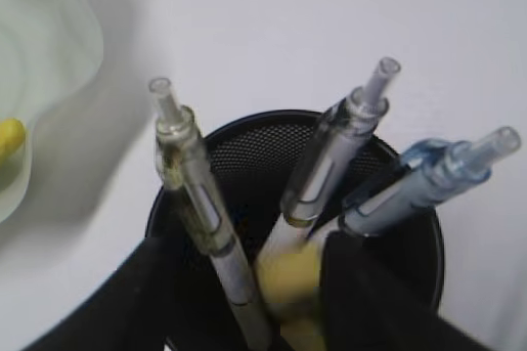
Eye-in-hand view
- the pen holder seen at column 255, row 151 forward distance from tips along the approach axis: 0.051 m
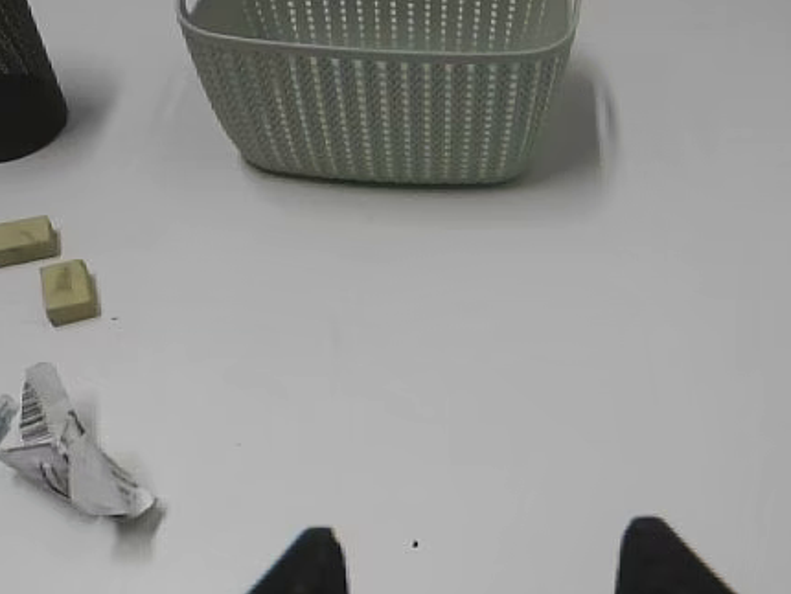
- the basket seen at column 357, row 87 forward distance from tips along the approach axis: 0.377 m
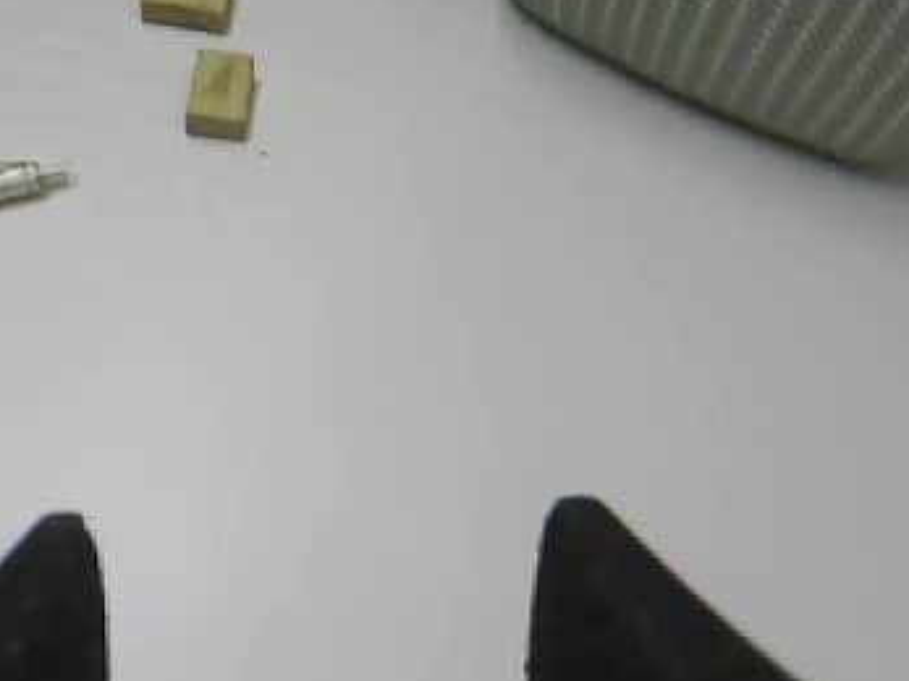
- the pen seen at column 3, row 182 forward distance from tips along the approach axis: 0.315 m
